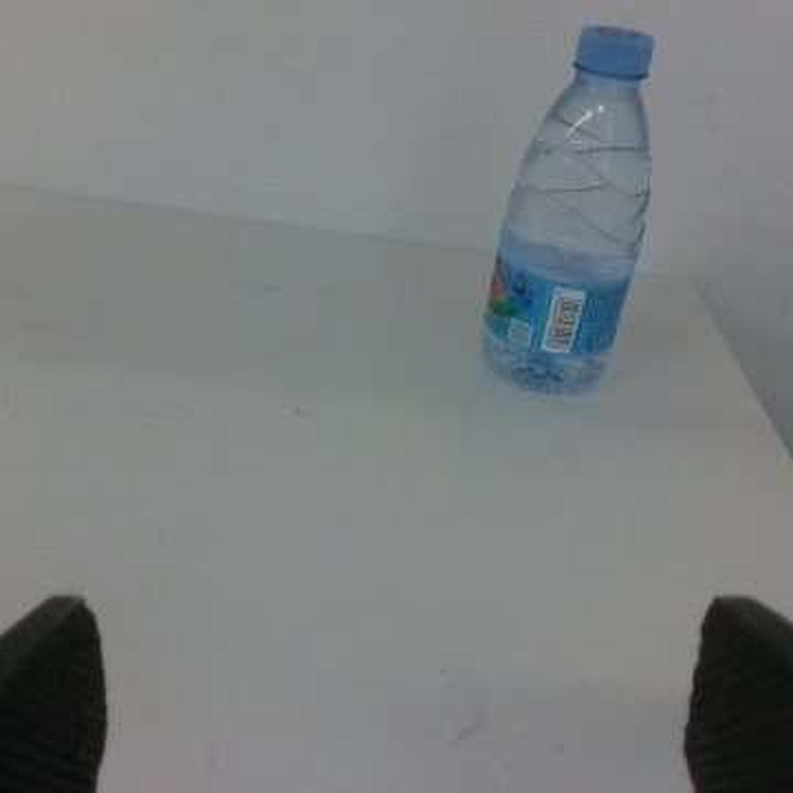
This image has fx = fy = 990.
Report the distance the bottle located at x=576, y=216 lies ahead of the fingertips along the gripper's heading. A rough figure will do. 35 cm.
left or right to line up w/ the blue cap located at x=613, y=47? Right.
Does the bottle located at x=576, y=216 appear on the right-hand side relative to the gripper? Yes.
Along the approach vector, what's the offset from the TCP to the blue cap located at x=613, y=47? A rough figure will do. 35 cm.
